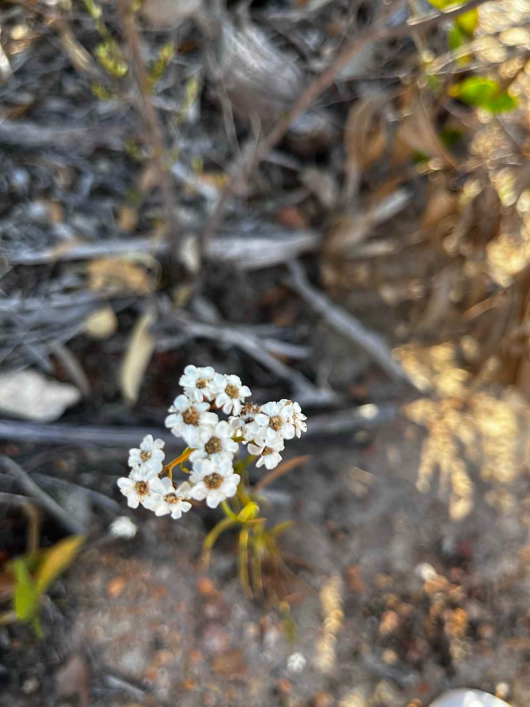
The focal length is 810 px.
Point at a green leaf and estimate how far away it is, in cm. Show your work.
Location: (483, 94)
Endpoints: (450, 86), (516, 104)
Span in the image = sqrt((516 - 450)**2 + (104 - 86)**2) = 68 px
True span ~ 3.1 cm
Distance = focal length * true span / span in the image = 810 * 3.1 / 68 = 36.9 cm
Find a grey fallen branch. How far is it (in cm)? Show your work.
Location: (215, 252)
Endpoints: (6, 254), (316, 246)
Span in the image = sqrt((316 - 6)**2 + (254 - 246)**2) = 310 px
True span ~ 16.2 cm
Distance = focal length * true span / span in the image = 810 * 16.2 / 310 = 42.3 cm
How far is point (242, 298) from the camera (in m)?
0.427
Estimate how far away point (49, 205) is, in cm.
41.5
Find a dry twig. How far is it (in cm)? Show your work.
Location: (345, 323)
Endpoints: (289, 268), (409, 381)
Span in the image = sqrt((409 - 289)**2 + (381 - 268)**2) = 165 px
True span ~ 8.6 cm
Distance = focal length * true span / span in the image = 810 * 8.6 / 165 = 42.2 cm
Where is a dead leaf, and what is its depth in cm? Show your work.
Location: (362, 139)
Endpoints: (350, 197), (373, 95)
Span in the image = sqrt((373 - 350)**2 + (197 - 95)**2) = 105 px
True span ~ 5.3 cm
Distance = focal length * true span / span in the image = 810 * 5.3 / 105 = 40.9 cm
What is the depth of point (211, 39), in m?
0.416
